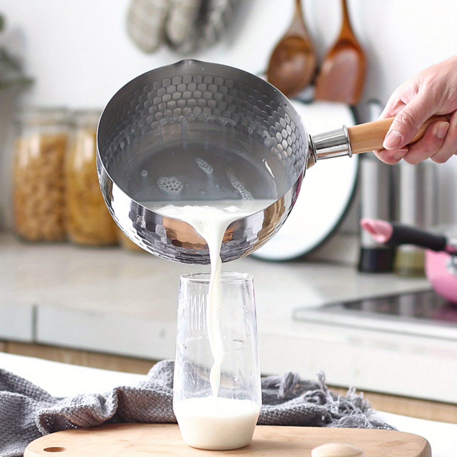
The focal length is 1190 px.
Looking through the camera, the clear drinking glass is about 95.4 cm away.
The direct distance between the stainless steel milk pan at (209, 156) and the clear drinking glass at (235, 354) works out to 19.6 cm.
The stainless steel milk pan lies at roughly 105.5 cm from the camera.
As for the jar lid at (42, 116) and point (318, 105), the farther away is the jar lid at (42, 116).
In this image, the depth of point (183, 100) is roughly 103.5 cm.
